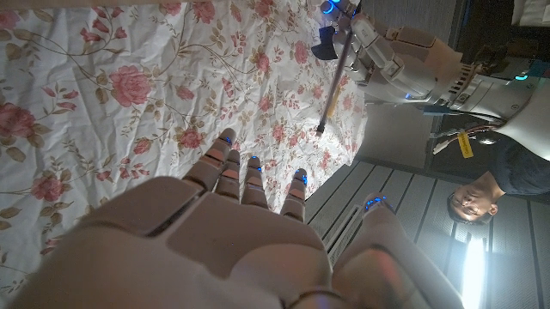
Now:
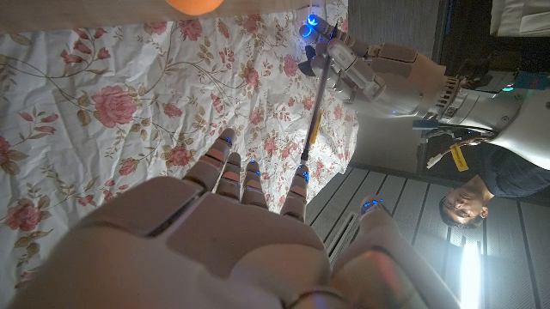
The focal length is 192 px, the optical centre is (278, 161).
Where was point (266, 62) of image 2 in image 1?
[277, 47]
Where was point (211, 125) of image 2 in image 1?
[222, 109]
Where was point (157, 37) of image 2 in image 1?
[171, 18]
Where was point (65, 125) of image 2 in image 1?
[85, 102]
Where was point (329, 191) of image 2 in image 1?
[334, 184]
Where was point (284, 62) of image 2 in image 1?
[295, 48]
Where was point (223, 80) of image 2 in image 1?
[234, 64]
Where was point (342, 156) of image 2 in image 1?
[349, 148]
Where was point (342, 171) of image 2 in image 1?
[348, 162]
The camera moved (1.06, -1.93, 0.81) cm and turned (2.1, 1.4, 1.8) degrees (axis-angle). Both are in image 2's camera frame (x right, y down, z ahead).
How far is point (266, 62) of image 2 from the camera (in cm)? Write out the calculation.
Match in image 1: (277, 47)
Lens distortion: small, but non-square pixels can throw off triangulation
Depth by eye ≈ 68.3 cm
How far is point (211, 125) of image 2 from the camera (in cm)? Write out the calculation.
Match in image 1: (222, 109)
Lens distortion: small
With the camera's turn undone = (222, 109) rotated by (-2.1, -1.4, -1.8) degrees = (216, 118)
Disparity in y = 118 - 125 = -7 px, too small to triangulate
Depth by eye ≈ 58.7 cm
